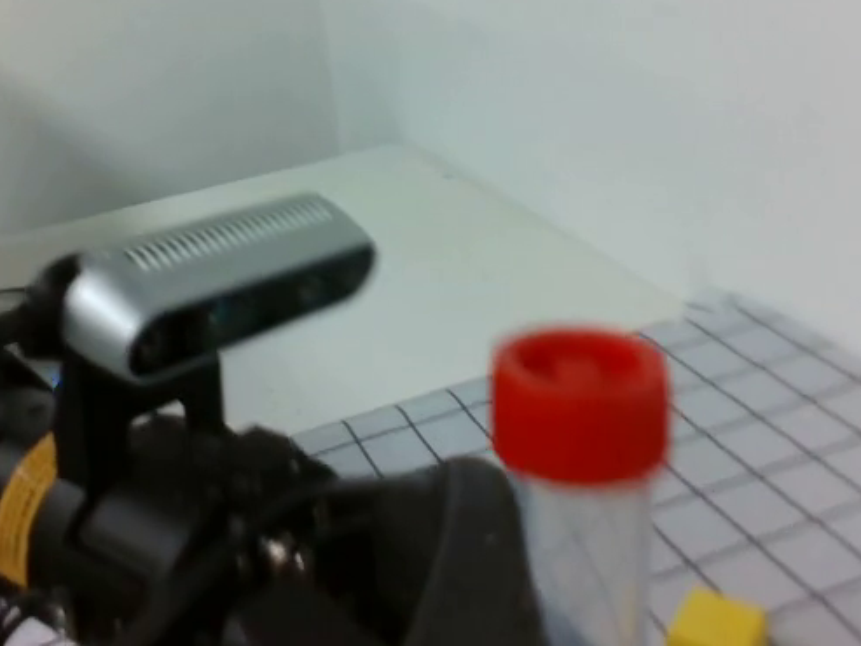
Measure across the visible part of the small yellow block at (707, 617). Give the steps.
Physical size ~ 4.0 cm
Edge pixels: (676, 617), (765, 617)
Apparent size = 765 - 676 = 89 px
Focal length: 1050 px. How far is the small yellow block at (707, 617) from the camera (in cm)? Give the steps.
Depth = focal length * physical size / apparent size = 1050 * 4.0 / 89 = 47.2 cm
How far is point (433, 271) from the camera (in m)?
0.994
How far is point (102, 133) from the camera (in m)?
1.339
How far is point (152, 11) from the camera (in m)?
1.306
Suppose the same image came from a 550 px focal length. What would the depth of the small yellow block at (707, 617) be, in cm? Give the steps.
Depth = focal length * physical size / apparent size = 550 * 4.0 / 89 = 24.7 cm
